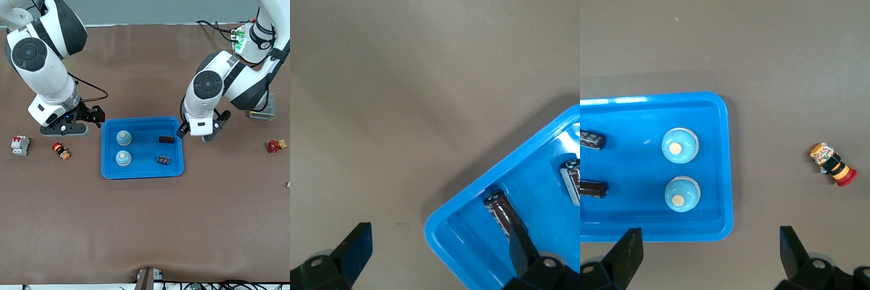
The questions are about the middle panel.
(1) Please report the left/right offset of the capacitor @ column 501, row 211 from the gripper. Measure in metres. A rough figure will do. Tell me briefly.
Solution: Probably 0.06 metres right.
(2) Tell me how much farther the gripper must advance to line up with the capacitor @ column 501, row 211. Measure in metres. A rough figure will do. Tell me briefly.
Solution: Roughly 0.11 metres.
